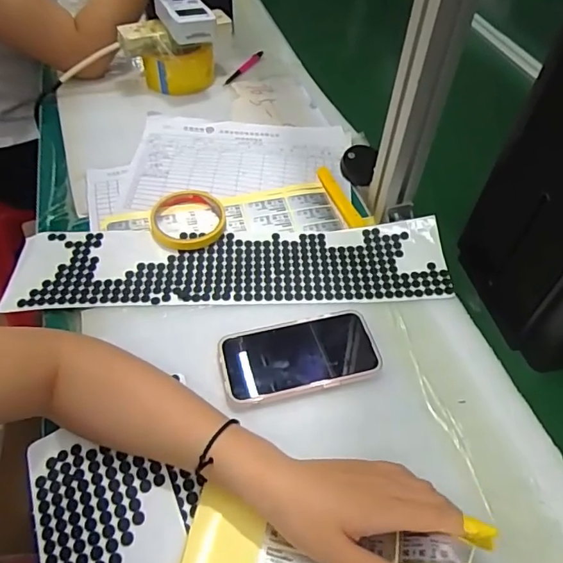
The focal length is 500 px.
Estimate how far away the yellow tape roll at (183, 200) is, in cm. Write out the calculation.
Opposite edges: (149, 220), (225, 220)
Actual size across the line of sight ≈ 9.2 cm
Size in pixels = 225 − 149 = 76 px
Distance from the camera = focal length × actual size ÷ size in pixels = 500 × 9.2 ÷ 76 = 60.5 cm
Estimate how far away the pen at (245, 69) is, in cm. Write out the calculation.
Opposite edges: (225, 85), (262, 51)
Actual size across the line of sight ≈ 8.6 cm
Size in pixels = √((262 − 225)² + (85 − 51)²) = 50 px
Distance from the camera = focal length × actual size ÷ size in pixels = 500 × 8.6 ÷ 50 = 86.0 cm
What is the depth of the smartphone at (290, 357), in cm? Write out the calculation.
Opposite edges: (222, 374), (374, 342)
Actual size across the line of sight ≈ 15.1 cm
Size in pixels = √((374 − 222)² + (374 − 342)²) = 155 px
Distance from the camera = focal length × actual size ÷ size in pixels = 500 × 15.1 ÷ 155 = 48.7 cm
